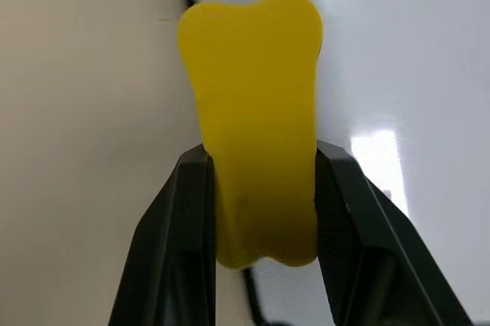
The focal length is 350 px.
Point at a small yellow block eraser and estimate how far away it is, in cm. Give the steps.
Location: (250, 56)
Edge pixels: (246, 5), (279, 261)
Size in pixels = √((279 − 246)² + (261 − 5)²) = 258 px
Real size ≈ 5.9 cm
Distance = focal length × real size ÷ size in pixels = 350 × 5.9 ÷ 258 = 8.0 cm
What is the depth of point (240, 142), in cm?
7.9
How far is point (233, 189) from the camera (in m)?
0.08
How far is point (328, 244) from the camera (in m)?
0.07
